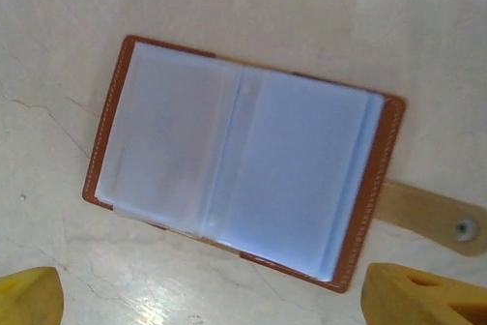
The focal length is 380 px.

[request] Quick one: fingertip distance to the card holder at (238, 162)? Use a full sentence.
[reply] Distance from the claw tips to the card holder at (238, 162) is estimated at 5 in.
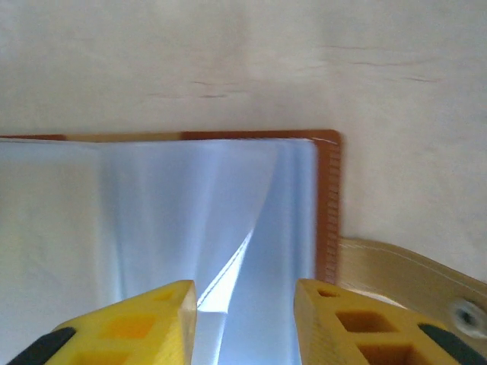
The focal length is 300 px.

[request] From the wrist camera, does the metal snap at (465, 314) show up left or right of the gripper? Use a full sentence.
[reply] Compared with the jaws, the metal snap at (465, 314) is off to the right.
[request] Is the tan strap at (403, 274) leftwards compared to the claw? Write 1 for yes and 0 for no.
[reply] 0
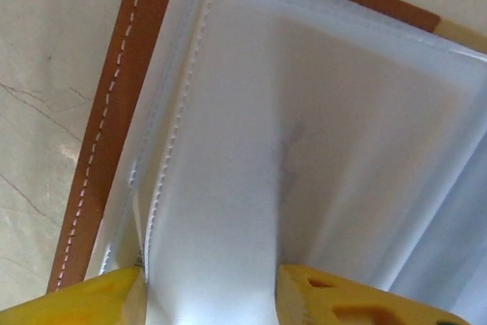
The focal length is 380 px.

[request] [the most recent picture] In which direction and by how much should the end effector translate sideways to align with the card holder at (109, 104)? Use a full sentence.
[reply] The left/right displacement of the card holder at (109, 104) relative to the tool tip is 1 in left.
